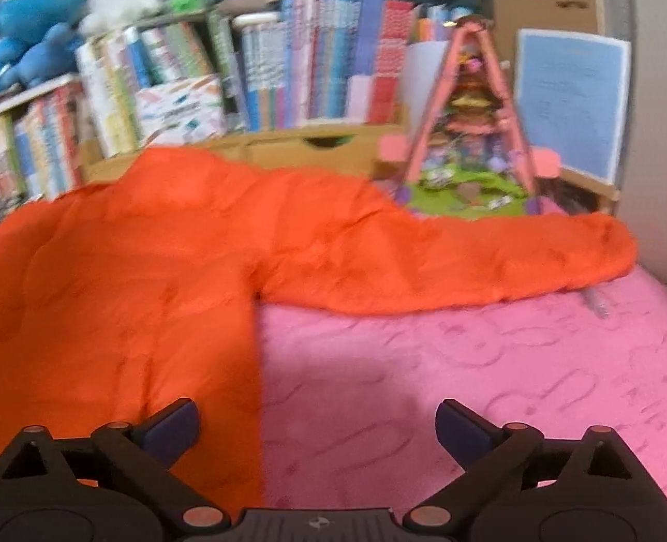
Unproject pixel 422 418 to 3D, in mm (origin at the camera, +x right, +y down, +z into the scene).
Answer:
(48, 77, 191)

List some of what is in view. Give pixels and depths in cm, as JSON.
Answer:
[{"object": "pink bed", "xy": [492, 370], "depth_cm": 22.0}]

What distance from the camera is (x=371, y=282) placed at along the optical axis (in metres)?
0.267

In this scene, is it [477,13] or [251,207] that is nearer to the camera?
[251,207]

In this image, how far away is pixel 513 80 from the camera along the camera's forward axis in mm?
467

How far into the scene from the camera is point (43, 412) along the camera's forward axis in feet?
0.510

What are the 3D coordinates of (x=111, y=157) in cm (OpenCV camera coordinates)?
(-35.3, -19.3, 53.5)

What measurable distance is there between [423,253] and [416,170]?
0.171 metres

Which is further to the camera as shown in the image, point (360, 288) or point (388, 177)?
point (388, 177)

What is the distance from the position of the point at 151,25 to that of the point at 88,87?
14.0cm

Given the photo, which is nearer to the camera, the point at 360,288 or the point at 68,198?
the point at 360,288

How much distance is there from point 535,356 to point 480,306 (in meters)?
0.064

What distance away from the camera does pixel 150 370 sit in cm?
18.5

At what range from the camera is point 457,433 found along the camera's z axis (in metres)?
0.108

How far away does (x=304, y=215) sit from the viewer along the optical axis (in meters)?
0.307

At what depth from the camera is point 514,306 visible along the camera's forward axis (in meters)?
0.282

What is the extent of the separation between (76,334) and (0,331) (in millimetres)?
92

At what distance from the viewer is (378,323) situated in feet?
0.878
